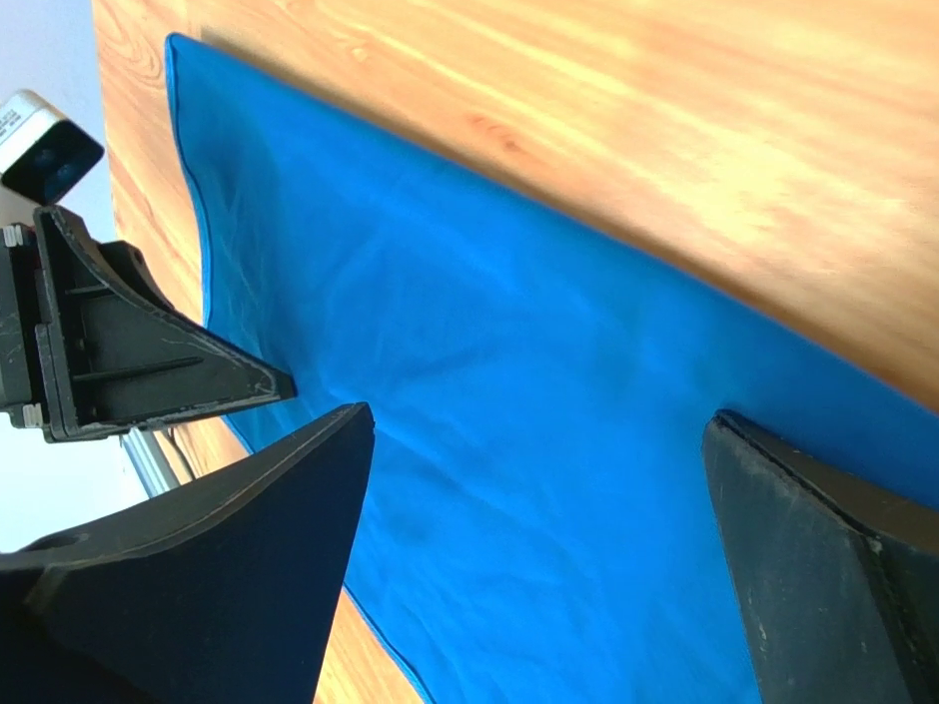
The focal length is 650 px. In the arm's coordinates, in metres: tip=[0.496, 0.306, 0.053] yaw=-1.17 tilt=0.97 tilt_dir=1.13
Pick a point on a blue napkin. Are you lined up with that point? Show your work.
Blue napkin: at (543, 357)
Spot straight below the gripper: (626, 387)
Gap right in the picture ≈ -0.032 m
Gap up in the picture ≈ 0.002 m
Picture right, in the arm's axes = (cos(yaw), sin(yaw)) = (cos(-1.17), sin(-1.17)) = (0.390, -0.921)
Picture up, in the arm's axes = (-sin(yaw), cos(yaw)) = (0.921, 0.390)
Move = gap right * picture right + gap up * picture up = -0.032 * (0.390, -0.921) + 0.002 * (0.921, 0.390) = (-0.011, 0.030) m
New position = tip + move = (0.496, 0.306) + (-0.011, 0.030) = (0.485, 0.336) m
Distance to move = sqrt((-0.011)^2 + 0.030^2) = 0.032 m
Lined up (within 0.02 m)? 0.032 >= 0.02, so no
